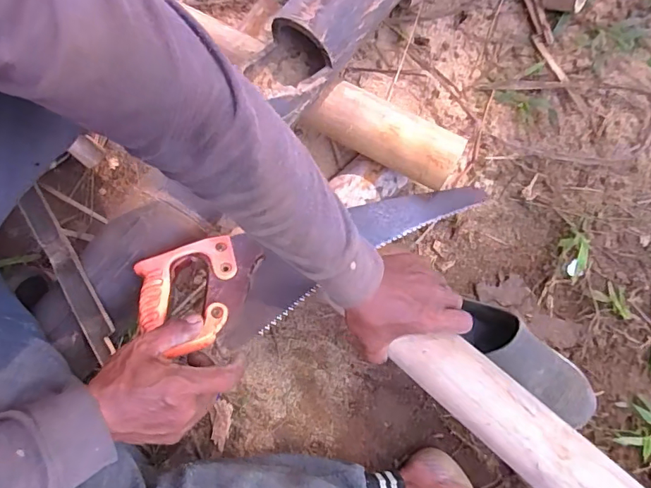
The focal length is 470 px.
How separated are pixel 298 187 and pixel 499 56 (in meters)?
0.566

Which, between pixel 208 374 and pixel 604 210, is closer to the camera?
pixel 208 374

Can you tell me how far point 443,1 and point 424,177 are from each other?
0.368 metres

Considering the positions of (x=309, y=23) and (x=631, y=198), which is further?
(x=631, y=198)

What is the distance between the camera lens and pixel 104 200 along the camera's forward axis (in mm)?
662

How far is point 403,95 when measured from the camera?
75.8 cm

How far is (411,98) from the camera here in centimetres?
75.7

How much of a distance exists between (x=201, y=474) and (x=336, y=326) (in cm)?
26.4

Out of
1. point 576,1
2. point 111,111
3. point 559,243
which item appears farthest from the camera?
point 576,1

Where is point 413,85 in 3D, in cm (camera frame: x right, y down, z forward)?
(12.9, -23.9, 75.6)

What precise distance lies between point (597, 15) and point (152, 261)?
801 mm

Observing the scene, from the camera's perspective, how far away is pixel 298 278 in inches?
19.90

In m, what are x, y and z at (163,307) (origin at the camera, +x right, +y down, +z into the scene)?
(-0.163, 0.064, 0.457)

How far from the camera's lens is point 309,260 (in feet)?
1.351

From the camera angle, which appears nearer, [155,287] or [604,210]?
[155,287]

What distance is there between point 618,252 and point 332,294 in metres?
0.484

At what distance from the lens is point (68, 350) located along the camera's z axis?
0.484 metres

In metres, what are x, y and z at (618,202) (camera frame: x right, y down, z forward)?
(0.416, -0.058, 0.739)

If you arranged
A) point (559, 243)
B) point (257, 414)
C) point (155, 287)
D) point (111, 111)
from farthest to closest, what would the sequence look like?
point (559, 243)
point (257, 414)
point (155, 287)
point (111, 111)

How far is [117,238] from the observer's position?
19.51 inches

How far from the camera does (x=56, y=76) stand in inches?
9.14

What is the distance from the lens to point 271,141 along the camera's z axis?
0.344 metres

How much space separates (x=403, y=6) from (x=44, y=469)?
0.781 meters
